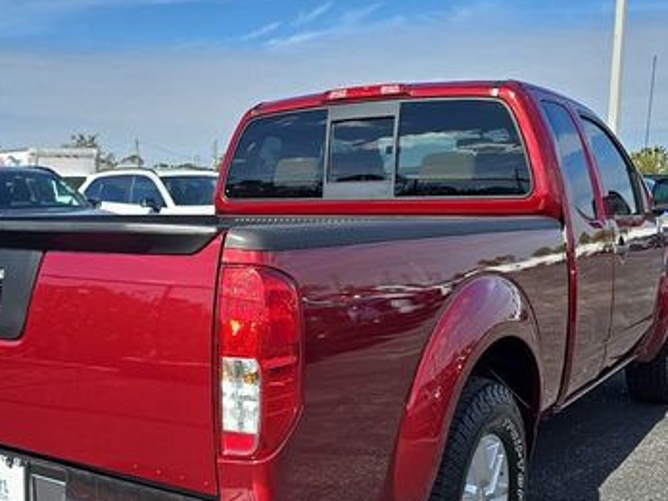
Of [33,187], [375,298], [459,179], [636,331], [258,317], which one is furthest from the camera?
[33,187]

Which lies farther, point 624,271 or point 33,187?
point 33,187

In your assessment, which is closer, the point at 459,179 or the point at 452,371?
the point at 452,371

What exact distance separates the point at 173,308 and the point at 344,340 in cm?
46

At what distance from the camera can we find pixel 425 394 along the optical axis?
2540mm

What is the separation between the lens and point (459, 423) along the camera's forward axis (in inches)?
110

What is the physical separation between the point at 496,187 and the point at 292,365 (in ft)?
7.32

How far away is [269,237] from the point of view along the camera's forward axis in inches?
79.6

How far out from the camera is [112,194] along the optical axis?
543 inches

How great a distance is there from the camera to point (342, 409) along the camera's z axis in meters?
2.21

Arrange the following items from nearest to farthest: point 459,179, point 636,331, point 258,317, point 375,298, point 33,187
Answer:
point 258,317, point 375,298, point 459,179, point 636,331, point 33,187

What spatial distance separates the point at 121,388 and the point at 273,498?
48 cm

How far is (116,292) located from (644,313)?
391cm

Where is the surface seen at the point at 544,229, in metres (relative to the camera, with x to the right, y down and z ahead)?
(0.86, -0.08, 3.62)

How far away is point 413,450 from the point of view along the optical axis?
2.49m

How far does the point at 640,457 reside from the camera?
4.88 metres

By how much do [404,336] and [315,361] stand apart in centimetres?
45

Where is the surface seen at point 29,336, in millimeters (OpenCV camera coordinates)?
(-846, 238, 2283)

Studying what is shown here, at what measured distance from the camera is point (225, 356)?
1.98 m

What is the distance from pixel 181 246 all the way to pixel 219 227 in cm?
11

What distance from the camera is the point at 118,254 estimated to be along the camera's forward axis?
84.7 inches

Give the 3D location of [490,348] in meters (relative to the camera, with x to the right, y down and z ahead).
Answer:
(0.56, 0.35, 3.09)

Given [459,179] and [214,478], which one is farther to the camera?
[459,179]
